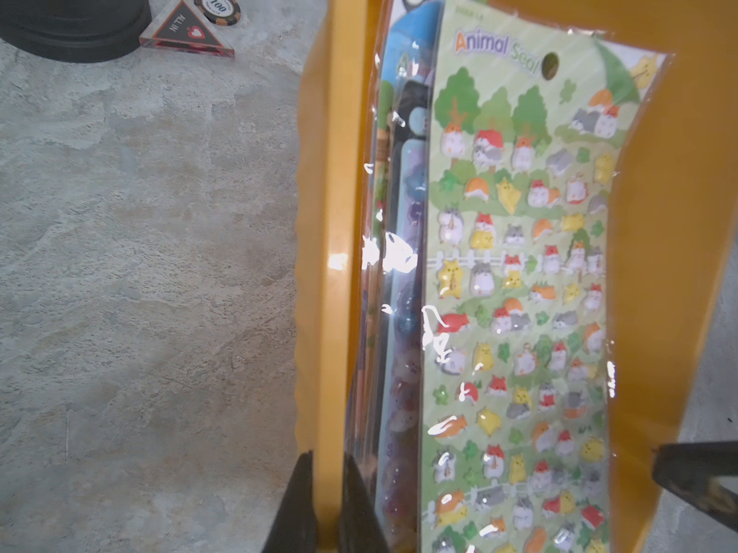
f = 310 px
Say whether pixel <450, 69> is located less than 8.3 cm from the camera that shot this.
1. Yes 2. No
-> 2
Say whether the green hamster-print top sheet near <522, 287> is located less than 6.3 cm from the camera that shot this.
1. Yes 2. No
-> 2
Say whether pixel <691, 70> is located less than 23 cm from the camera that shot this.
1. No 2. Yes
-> 2
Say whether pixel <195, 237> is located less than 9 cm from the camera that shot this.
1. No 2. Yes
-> 1
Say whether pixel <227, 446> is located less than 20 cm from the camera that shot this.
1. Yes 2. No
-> 1
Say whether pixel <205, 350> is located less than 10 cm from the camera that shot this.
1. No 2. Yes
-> 1
